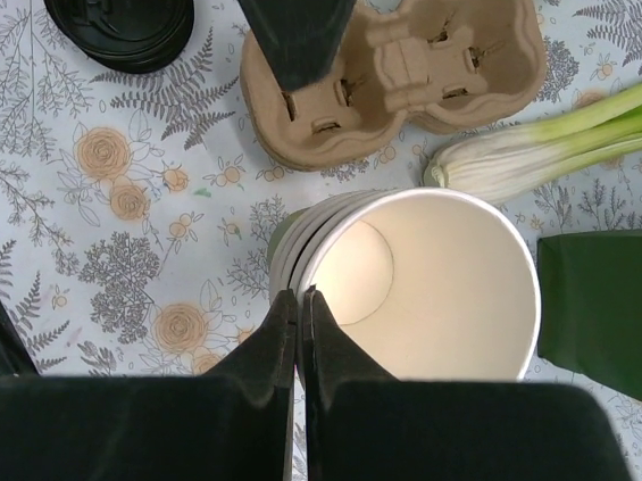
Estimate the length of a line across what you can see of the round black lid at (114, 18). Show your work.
Physical size ≈ 9.1 cm
Endpoints: (52, 18), (193, 18)
Size in the image = 193 - 52 = 141 px
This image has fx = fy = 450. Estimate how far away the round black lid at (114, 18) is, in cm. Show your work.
Distance from the camera = focal length · physical size / size in the image = 450 · 9.1 / 141 = 29.0 cm
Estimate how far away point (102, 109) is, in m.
0.339
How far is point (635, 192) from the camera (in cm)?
41.6
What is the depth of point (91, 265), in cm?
34.0
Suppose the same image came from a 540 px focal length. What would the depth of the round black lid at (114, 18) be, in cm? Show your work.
Distance from the camera = focal length · physical size / size in the image = 540 · 9.1 / 141 = 34.9 cm
